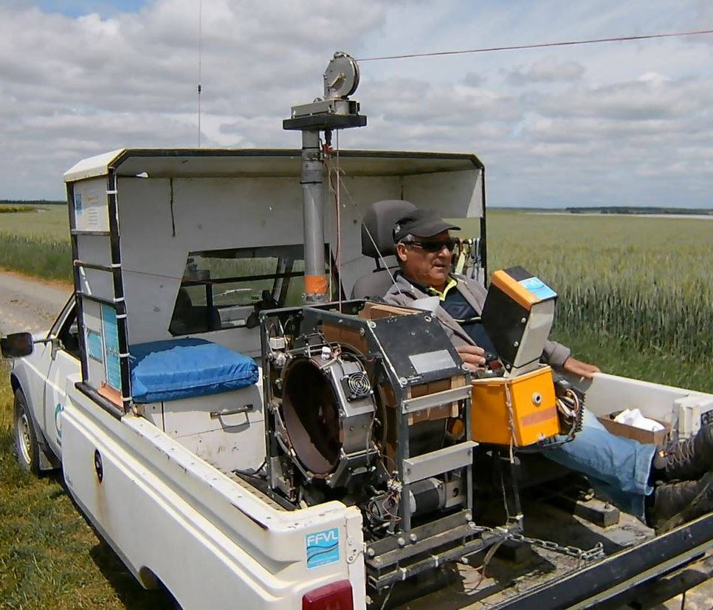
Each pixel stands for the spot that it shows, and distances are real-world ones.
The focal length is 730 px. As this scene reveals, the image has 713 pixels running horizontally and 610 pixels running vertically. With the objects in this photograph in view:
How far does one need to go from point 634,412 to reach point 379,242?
1.53 m

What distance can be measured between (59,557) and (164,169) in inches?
91.4

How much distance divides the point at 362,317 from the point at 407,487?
97 cm

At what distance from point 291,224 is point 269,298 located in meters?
0.57

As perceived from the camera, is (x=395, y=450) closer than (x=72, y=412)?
Yes

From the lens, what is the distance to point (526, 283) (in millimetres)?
2766

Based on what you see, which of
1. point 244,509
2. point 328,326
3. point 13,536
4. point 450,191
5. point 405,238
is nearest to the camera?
point 244,509

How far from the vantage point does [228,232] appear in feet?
16.9

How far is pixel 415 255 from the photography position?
12.1 feet

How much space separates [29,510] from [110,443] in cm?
177

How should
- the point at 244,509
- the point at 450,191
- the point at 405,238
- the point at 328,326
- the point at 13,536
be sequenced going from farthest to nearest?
the point at 450,191, the point at 13,536, the point at 405,238, the point at 328,326, the point at 244,509

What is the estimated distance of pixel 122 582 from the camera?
3.90m

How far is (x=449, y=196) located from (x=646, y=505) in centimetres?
278

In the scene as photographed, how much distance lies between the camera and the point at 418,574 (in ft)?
8.50

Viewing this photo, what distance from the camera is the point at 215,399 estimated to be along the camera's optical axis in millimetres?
3883

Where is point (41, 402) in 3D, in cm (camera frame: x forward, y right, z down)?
(478, -205, 63)

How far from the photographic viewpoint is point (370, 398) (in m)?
2.53

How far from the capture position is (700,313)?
27.6ft

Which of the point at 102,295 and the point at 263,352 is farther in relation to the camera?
the point at 102,295

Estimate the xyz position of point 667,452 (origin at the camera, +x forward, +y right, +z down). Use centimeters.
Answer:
(301, 127, 60)

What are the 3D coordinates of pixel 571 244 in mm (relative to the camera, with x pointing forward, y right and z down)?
(20250, 5933, -1679)

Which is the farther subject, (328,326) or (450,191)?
(450,191)

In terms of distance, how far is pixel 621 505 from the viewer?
3.23 metres
